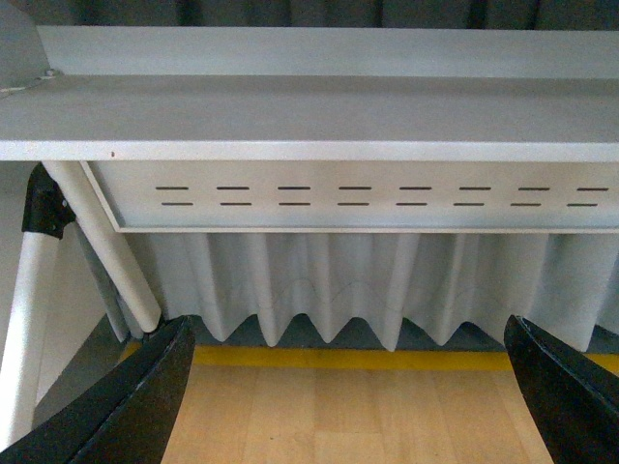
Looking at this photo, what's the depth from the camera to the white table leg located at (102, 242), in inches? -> The camera is 22.1 in from the white table leg located at (102, 242).
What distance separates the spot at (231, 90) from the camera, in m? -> Somewhere near 0.500 m.
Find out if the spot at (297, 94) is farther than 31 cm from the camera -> yes
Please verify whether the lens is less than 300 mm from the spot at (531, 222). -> no
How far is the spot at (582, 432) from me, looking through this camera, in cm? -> It's 7.4 cm away.
